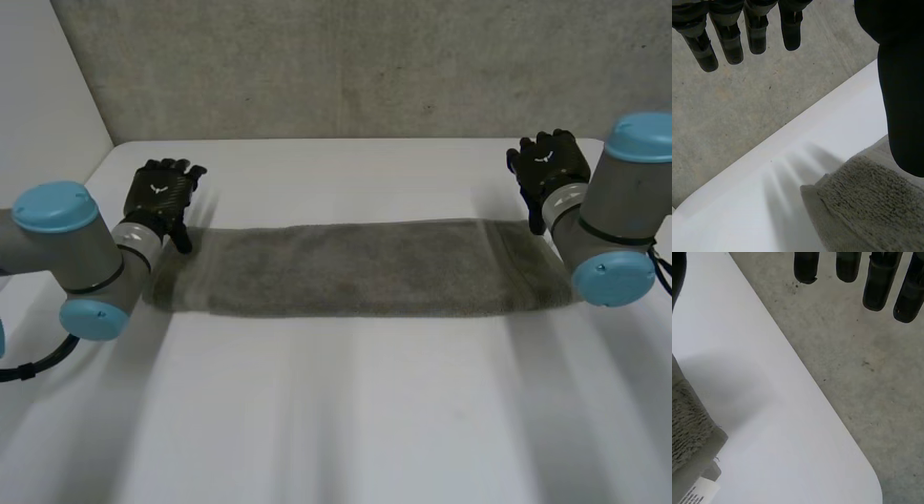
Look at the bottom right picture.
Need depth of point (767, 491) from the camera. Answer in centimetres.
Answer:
26.7 centimetres.
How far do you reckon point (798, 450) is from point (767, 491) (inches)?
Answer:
3.9 inches.
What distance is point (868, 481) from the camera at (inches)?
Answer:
20.6 inches.
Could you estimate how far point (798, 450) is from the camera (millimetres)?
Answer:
359 millimetres.
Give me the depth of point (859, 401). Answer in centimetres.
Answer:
55.3 centimetres.
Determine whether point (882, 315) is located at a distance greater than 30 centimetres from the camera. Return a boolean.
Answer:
True
